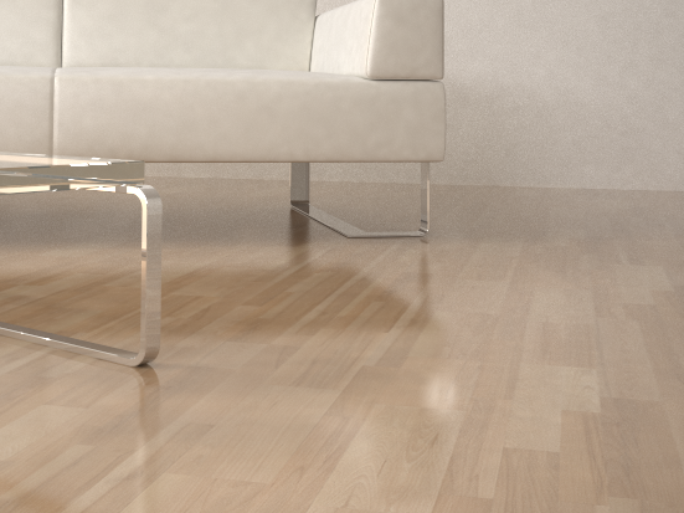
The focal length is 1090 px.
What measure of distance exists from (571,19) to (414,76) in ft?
6.06

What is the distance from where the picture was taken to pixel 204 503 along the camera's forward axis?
0.94m

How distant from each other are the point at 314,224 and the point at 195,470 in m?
1.91

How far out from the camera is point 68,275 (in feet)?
6.67

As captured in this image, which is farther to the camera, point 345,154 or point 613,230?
point 613,230

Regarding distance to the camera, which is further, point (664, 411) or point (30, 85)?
point (30, 85)

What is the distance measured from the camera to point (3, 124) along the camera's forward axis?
227cm

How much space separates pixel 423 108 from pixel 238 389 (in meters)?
1.33

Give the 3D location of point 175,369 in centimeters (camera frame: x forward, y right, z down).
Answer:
(136, -20, 13)

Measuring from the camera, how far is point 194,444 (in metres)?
1.09

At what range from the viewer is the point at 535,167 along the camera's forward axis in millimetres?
4207

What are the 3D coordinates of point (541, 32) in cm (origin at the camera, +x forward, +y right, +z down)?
(413, 77, -85)

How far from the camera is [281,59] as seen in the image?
2.99 m

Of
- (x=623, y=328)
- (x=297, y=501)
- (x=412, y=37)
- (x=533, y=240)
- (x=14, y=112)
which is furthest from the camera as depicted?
(x=533, y=240)

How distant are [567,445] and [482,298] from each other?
2.52 ft

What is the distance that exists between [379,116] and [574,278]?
2.01ft

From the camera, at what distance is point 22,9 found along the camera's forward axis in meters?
2.84

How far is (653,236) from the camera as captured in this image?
274cm

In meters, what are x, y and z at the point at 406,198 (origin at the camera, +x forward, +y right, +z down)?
(3.69, 0.22, -0.20)

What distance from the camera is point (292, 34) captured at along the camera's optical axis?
300cm

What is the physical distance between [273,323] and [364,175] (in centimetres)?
275

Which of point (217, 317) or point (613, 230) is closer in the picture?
point (217, 317)

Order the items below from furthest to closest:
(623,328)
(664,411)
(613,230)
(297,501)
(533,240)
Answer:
(613,230) > (533,240) > (623,328) > (664,411) > (297,501)
